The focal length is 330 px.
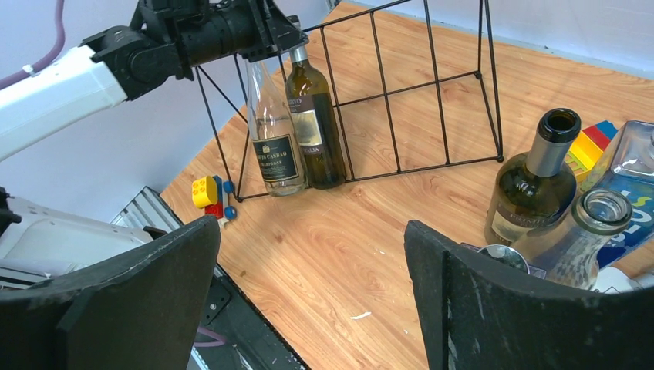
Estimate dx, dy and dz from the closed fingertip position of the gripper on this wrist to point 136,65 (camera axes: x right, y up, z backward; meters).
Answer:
(-0.202, 0.148, -0.214)

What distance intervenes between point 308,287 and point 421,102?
0.419m

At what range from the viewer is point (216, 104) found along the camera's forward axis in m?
0.854

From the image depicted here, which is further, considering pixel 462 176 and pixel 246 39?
pixel 462 176

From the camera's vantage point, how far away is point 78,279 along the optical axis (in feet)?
0.254

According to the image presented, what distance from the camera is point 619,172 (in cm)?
24.7

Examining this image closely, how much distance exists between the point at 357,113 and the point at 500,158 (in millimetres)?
294

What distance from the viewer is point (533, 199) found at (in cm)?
32.9

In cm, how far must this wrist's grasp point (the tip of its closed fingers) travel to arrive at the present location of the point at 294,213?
50.1

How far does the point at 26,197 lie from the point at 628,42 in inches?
44.65

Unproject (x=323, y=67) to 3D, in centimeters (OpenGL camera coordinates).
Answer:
(0.0, 28.5, -81.3)

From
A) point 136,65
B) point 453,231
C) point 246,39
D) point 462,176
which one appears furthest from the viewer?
point 462,176

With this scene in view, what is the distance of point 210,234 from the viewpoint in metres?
0.138

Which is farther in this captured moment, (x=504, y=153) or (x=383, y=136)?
(x=383, y=136)

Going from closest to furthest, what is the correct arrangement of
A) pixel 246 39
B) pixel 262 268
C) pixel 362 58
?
pixel 246 39 → pixel 262 268 → pixel 362 58

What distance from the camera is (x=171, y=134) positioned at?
0.807m

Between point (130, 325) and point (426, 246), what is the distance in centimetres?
9.2

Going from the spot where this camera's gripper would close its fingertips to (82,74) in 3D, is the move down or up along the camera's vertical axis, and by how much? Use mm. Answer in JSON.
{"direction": "up", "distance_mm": 130}

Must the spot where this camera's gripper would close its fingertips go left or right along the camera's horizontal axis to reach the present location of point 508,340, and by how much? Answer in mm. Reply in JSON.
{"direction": "right", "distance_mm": 42}

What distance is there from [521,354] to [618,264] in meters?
0.527

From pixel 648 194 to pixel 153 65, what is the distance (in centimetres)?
48.0

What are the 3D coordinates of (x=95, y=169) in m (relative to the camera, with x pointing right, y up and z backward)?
(-0.501, 0.029, -0.720)

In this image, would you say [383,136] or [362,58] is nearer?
[383,136]

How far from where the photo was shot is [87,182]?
0.721 meters

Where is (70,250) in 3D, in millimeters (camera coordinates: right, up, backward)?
(-324, -86, -420)

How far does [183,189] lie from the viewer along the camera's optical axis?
77.9cm

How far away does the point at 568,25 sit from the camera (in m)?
0.588
